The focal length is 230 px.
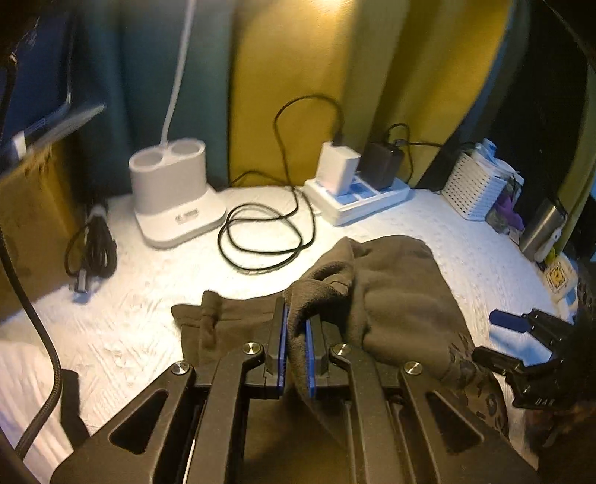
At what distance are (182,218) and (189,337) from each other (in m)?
0.134

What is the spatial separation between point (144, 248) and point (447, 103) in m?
0.450

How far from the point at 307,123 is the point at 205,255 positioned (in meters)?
0.189

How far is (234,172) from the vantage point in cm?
29.7

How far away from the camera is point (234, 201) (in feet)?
0.915

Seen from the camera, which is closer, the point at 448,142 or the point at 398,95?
the point at 398,95

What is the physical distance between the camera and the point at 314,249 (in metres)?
0.250

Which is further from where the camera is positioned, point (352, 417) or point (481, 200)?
point (481, 200)

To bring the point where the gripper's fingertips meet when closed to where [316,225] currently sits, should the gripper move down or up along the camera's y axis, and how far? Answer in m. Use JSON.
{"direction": "up", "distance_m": 0.061}

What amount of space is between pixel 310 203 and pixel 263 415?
0.830ft

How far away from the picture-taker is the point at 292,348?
100mm

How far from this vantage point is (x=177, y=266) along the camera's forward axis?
197 millimetres

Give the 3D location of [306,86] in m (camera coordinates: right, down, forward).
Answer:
(0.010, -0.172, 0.203)

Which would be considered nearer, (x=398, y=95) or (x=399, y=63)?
(x=399, y=63)

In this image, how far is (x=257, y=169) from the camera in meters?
0.299

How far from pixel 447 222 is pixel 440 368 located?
12.26 inches

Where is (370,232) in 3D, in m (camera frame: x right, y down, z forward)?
(0.096, -0.019, 0.289)

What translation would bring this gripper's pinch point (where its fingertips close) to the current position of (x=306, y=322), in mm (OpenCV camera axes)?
(5, 0, -30)

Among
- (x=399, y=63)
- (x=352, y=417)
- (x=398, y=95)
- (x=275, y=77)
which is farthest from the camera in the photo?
(x=398, y=95)

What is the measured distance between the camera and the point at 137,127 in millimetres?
183

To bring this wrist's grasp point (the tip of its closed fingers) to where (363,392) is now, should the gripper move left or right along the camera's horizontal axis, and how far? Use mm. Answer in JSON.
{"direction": "right", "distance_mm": 21}

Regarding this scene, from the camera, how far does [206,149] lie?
0.244 m

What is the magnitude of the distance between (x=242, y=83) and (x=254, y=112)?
0.040 m

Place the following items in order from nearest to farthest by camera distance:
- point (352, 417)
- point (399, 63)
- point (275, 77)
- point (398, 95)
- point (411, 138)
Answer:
point (352, 417) → point (275, 77) → point (399, 63) → point (398, 95) → point (411, 138)

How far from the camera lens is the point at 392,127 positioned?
0.903 ft

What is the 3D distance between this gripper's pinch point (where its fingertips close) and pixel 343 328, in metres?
0.031

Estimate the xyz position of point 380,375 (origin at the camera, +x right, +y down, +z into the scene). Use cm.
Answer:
(3.1, 4.8, 7.1)
